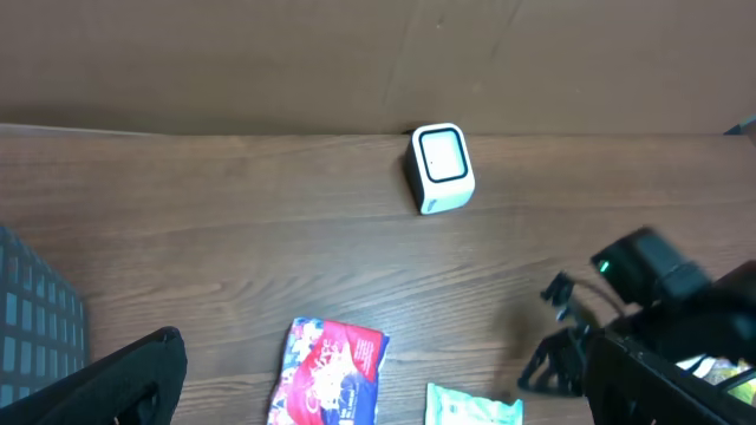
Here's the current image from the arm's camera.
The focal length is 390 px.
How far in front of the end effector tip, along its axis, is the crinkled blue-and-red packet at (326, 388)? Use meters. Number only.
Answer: 0.231
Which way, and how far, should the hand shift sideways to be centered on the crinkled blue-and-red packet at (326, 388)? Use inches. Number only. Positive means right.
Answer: -2.4
